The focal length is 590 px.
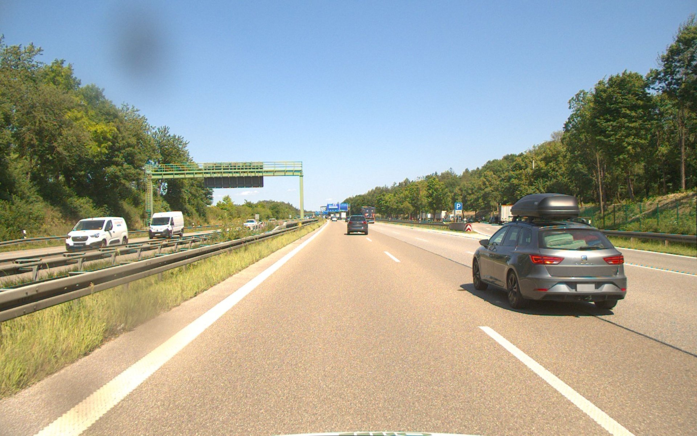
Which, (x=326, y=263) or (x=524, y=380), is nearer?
(x=524, y=380)

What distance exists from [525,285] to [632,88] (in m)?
48.2

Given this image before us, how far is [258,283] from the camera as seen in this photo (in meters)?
14.1

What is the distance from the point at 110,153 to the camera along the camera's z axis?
75.2m

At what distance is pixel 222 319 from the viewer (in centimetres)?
911

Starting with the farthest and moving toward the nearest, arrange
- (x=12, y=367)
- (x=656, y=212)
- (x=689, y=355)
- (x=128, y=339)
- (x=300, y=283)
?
(x=656, y=212) > (x=300, y=283) > (x=128, y=339) > (x=689, y=355) > (x=12, y=367)

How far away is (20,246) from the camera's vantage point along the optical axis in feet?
136

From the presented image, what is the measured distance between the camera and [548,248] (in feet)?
28.4

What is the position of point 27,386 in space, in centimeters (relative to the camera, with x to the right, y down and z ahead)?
(-289, 144, 517)

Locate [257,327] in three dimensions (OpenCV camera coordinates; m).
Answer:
(-1.39, 1.55, 8.46)

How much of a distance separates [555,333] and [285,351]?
12.5 feet

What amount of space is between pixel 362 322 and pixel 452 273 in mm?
8365

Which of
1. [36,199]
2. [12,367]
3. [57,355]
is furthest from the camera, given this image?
[36,199]

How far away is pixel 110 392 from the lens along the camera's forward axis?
5322mm

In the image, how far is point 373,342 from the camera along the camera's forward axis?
759 centimetres

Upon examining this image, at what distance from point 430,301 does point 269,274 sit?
21.2 ft

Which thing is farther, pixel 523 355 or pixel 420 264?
pixel 420 264

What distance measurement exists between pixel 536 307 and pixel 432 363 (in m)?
3.12

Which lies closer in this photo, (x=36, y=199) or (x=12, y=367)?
(x=12, y=367)

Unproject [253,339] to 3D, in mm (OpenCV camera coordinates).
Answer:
(-1308, 1553, 7626)

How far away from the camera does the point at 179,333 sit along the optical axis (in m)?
8.10

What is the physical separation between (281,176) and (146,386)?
244ft

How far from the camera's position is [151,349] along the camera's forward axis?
7035 millimetres
